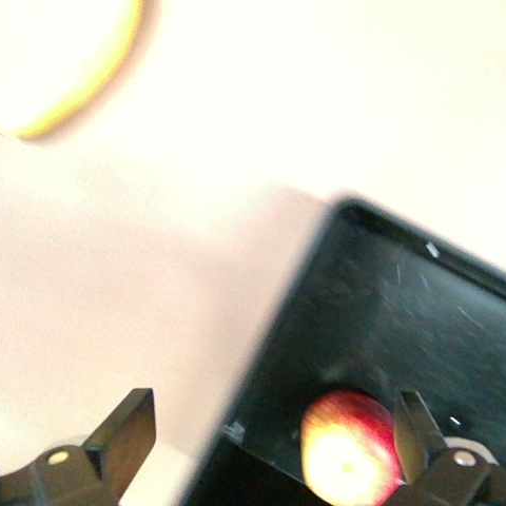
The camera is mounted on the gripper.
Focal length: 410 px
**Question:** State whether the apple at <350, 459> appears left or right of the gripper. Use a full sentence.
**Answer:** To reach the apple at <350, 459>, the hand has to go right.

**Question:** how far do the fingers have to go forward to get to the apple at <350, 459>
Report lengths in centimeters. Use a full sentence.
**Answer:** The axial distance from the jaws to the apple at <350, 459> is 9.1 cm.

